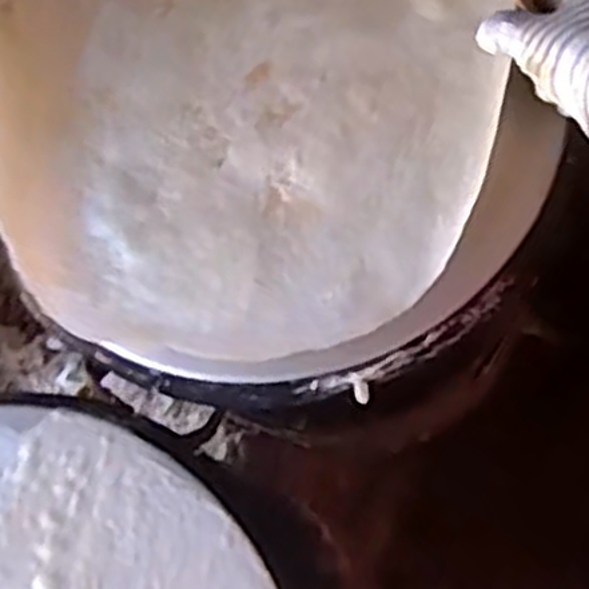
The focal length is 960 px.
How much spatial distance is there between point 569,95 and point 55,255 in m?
0.32

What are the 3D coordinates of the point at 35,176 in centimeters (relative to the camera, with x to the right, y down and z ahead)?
(-16.0, -7.5, 61.7)

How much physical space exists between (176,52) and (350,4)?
11.5 cm

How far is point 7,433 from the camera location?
591 mm

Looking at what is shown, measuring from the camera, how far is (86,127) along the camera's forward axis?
62.0 cm

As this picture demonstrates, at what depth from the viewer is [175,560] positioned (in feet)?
1.81

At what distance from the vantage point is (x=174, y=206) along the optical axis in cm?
59.2

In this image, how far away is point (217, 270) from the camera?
22.72 inches

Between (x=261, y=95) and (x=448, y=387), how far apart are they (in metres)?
0.43

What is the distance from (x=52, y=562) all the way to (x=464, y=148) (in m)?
0.33

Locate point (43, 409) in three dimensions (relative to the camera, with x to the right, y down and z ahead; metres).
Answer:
(-0.146, 0.066, 0.594)

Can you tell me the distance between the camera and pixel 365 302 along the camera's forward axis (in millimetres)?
554

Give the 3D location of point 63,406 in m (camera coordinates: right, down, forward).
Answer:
(-0.134, 0.064, 0.594)

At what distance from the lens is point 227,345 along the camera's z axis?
1.839 ft

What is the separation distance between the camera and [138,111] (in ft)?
2.01

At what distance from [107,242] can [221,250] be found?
0.234 feet

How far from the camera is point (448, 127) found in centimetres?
55.8
